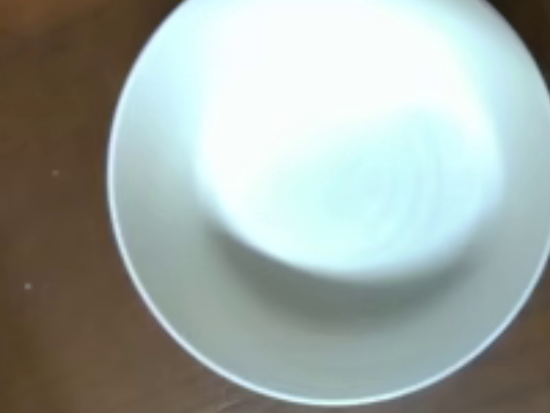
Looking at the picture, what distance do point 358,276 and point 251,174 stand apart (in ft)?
0.152

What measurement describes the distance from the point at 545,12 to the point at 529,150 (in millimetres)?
52

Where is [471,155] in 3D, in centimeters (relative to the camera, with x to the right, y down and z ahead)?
(6.0, -1.5, 27.1)

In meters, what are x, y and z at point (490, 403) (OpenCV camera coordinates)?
(0.068, 0.062, 0.273)

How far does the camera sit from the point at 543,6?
0.883 feet

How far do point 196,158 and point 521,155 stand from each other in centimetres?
9.8

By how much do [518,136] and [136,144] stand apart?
0.106 m

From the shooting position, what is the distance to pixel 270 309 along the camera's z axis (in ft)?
0.912

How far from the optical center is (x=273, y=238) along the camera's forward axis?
284 mm

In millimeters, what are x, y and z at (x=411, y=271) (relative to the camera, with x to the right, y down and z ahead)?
(43, 20, 275)

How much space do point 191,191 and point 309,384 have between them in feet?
0.240

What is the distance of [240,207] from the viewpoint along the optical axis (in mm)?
286

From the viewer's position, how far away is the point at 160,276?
25.2cm

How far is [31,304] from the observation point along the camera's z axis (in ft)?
0.992

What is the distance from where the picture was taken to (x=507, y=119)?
0.832ft

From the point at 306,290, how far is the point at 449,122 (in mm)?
68

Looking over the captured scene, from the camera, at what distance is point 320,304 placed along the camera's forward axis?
280 millimetres

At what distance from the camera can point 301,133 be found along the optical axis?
0.282 meters
